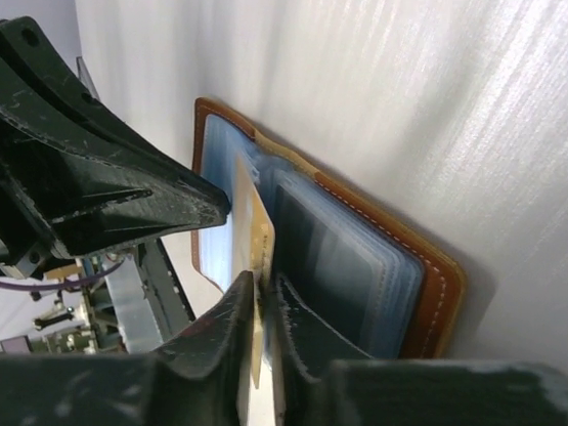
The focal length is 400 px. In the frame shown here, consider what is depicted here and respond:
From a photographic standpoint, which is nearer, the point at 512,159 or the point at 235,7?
the point at 512,159

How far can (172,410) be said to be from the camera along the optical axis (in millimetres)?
32

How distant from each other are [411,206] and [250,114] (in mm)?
90

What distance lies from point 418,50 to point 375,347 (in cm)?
7.5

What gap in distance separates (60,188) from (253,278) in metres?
0.110

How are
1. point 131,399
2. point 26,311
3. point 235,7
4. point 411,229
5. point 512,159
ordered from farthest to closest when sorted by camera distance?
1. point 26,311
2. point 235,7
3. point 411,229
4. point 512,159
5. point 131,399

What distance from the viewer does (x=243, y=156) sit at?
0.519ft

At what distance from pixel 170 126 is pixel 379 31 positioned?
201mm

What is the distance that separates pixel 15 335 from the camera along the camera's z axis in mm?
2688

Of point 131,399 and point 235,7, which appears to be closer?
point 131,399

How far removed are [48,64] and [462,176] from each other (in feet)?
0.562

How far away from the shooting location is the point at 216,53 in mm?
187

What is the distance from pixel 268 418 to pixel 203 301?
99mm

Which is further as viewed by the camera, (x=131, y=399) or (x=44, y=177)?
(x=44, y=177)

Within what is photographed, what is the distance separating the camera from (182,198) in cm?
17.9

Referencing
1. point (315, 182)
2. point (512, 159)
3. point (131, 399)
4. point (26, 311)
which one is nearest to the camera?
point (131, 399)

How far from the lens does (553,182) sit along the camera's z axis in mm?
73

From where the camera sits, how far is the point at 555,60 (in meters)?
0.070

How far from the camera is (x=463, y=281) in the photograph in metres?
0.092

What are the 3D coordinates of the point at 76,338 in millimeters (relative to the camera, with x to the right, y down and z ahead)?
(-1644, 992, 3076)

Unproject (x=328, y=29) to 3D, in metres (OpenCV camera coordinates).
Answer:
(0.013, -0.053, 0.118)

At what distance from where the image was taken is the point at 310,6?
123mm

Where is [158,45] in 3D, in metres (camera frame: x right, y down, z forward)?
(-0.083, -0.111, 0.264)
